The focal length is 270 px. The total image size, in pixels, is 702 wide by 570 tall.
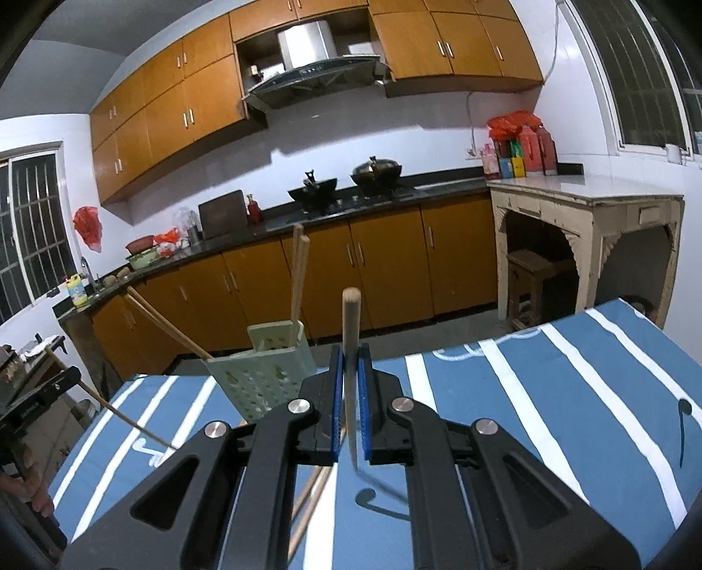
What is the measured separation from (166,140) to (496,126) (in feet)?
7.702

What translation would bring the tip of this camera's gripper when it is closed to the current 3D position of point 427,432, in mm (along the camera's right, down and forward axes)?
(19, 2, -68)

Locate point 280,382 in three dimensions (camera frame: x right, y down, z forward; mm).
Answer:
(-84, 117, 303)

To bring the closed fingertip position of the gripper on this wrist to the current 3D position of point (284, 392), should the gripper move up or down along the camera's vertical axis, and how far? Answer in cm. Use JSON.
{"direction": "down", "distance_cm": 9.8}

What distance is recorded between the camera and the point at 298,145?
1731 millimetres

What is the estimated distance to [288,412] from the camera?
2.76 inches

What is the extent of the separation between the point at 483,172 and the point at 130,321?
2701mm

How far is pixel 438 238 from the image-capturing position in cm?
138.0

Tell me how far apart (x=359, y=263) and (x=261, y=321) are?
2.361 feet

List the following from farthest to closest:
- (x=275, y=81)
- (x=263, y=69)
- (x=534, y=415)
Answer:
(x=263, y=69)
(x=275, y=81)
(x=534, y=415)

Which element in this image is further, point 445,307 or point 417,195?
point 445,307

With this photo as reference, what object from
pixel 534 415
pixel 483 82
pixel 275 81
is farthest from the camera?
pixel 483 82

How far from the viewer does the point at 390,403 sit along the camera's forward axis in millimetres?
74

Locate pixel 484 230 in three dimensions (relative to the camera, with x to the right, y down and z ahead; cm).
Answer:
(73.4, -29.9, 133.7)

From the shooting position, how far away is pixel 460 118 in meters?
1.583

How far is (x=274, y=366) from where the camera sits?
0.952 feet

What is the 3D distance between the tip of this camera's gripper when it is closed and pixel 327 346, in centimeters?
156.5

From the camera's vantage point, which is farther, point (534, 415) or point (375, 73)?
point (375, 73)

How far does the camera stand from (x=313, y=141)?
5.631 feet

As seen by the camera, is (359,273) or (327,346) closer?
(359,273)

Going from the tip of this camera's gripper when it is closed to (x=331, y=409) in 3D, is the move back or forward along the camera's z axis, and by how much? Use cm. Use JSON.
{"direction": "back", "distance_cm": 5.4}

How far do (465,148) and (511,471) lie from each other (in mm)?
2082

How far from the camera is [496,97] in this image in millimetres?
1478

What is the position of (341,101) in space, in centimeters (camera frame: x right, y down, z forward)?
(-6.7, -129.9, 160.1)

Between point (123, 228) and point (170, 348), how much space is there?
1.307 m

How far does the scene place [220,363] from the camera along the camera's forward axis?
289 mm

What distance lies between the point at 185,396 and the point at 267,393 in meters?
0.272
